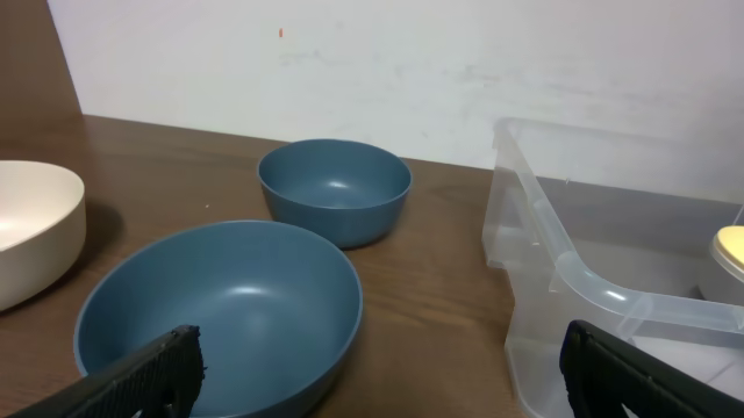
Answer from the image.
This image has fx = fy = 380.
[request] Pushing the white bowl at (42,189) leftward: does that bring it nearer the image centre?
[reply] no
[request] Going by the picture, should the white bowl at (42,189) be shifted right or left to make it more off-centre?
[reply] left
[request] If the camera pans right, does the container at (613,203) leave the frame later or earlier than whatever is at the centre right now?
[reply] later
